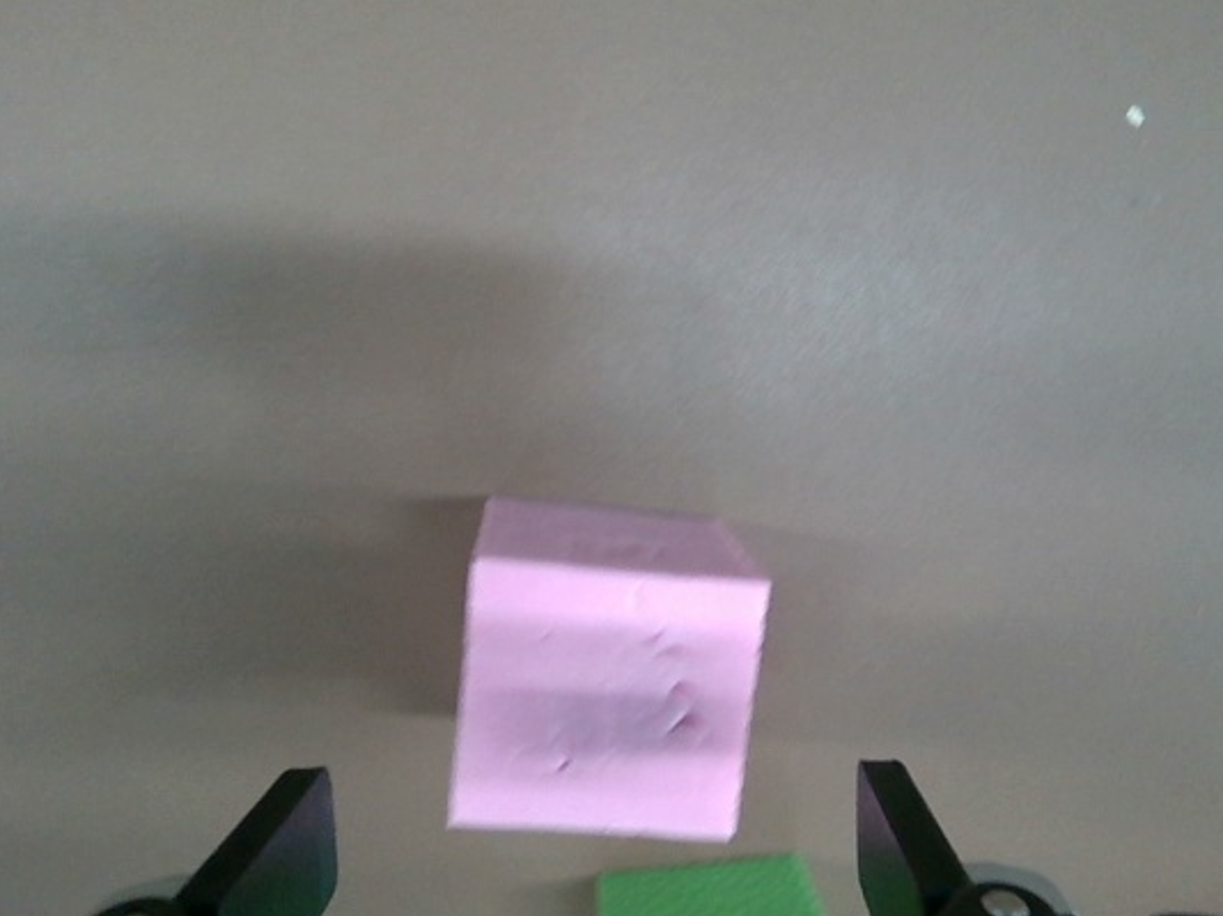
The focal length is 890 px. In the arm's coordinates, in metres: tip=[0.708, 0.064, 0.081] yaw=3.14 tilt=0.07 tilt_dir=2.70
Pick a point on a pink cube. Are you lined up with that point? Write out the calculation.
Pink cube: at (609, 669)
Where the gripper would land: (595, 711)
Error right in the picture ≈ 0.003 m
Error up in the picture ≈ 0.010 m
Picture right, in the arm's axes = (cos(yaw), sin(yaw)) = (cos(3.14), sin(3.14)) = (-1.000, 0.002)
Picture up, in the arm's axes = (-sin(yaw), cos(yaw)) = (-0.002, -1.000)
Move = error right * picture right + error up * picture up = 0.003 * (-1.000, 0.002) + 0.010 * (-0.002, -1.000) = (-0.003, -0.010) m
Goal = tip + move = (0.708, 0.064) + (-0.003, -0.010) = (0.705, 0.054) m
Length of the move = sqrt((-0.003)^2 + (-0.010)^2) = 0.010 m
Lined up (within 0.02 m)? 0.010 < 0.02, so yes
